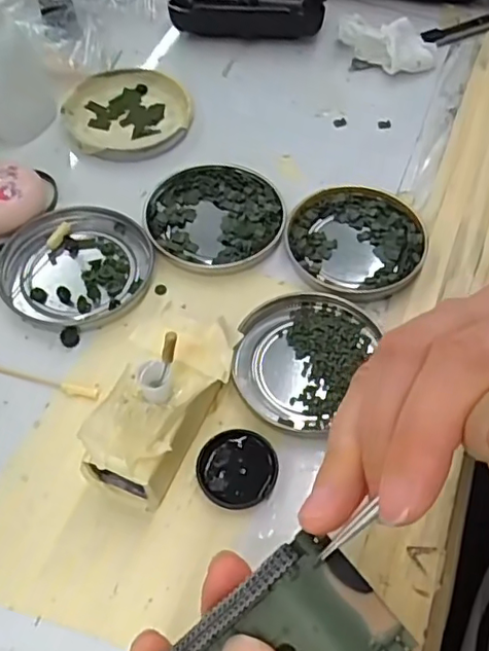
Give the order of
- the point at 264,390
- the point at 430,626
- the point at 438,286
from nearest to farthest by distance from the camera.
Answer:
1. the point at 430,626
2. the point at 264,390
3. the point at 438,286

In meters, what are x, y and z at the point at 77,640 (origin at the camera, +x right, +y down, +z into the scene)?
(-0.065, 0.124, 0.244)

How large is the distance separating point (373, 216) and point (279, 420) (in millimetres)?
141

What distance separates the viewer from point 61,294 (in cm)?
33.5

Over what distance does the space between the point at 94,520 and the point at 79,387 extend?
6.6 cm

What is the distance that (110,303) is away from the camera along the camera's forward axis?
0.330 metres

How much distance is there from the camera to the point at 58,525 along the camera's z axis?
27.0 cm

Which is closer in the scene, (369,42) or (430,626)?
(430,626)

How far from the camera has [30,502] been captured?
10.88 inches

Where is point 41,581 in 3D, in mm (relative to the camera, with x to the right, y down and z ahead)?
(-83, 106, 257)

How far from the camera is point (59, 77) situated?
42.2cm

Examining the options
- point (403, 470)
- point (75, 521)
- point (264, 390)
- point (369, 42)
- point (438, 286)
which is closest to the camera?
point (403, 470)

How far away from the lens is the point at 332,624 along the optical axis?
0.520 feet

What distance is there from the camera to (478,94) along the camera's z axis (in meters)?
0.424

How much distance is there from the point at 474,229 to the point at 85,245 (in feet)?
0.739

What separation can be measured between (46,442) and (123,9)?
0.336 metres

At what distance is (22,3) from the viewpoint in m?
0.482

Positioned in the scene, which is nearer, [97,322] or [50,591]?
[50,591]

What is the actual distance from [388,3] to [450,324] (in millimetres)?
429

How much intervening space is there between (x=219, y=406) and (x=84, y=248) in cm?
12.6

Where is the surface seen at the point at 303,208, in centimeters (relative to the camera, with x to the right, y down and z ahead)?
(3.5, -6.9, 36.2)

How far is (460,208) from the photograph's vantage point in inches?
14.38

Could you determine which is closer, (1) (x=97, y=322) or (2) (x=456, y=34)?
(1) (x=97, y=322)
